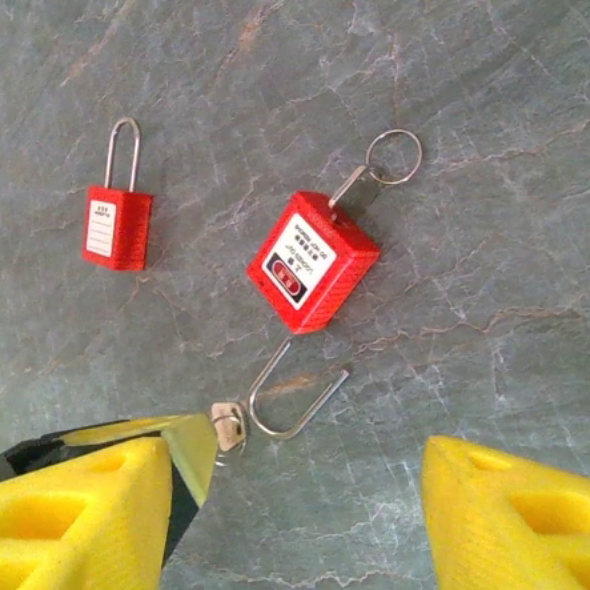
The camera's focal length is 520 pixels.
To stop the red padlock at <317, 253> from being pushed sideways into the labelled padlock at <119, 213>, which side of the red padlock at <317, 253> should a stopper go on, right or left, as the camera sees it?
(A) left
(B) right
Answer: A
With left and right reversed by mistake, which of the labelled padlock at <119, 213> or the red padlock at <317, 253> would be picked as 'the one on the left'?
(A) the red padlock
(B) the labelled padlock
Answer: A
